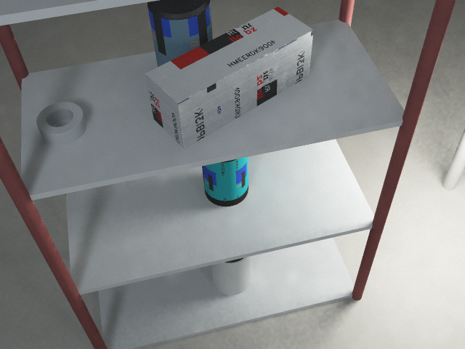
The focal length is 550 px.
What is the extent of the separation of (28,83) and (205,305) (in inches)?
19.52

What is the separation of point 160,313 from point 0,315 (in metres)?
0.294

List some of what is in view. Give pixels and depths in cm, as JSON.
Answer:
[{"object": "can", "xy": [179, 27], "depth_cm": 63.5}]

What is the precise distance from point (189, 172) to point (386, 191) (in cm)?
31.9

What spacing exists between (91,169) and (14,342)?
0.507 m

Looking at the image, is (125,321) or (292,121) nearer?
(292,121)

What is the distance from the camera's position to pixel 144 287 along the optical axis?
102.1 cm

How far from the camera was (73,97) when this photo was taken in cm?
70.5

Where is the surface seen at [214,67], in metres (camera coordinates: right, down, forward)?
(-0.020, -0.120, 0.621)

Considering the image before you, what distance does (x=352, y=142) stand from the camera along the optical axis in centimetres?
125.2

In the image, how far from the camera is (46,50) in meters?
1.501

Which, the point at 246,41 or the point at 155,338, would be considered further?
the point at 155,338

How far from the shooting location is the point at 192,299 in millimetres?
1003

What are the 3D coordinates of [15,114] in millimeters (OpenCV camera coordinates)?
(-527, -146, 1343)

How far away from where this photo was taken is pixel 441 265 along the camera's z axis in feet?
3.418

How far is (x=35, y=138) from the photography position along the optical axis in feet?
2.166

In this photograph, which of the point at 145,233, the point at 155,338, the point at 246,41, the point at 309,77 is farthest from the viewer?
the point at 155,338

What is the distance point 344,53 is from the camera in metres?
0.746
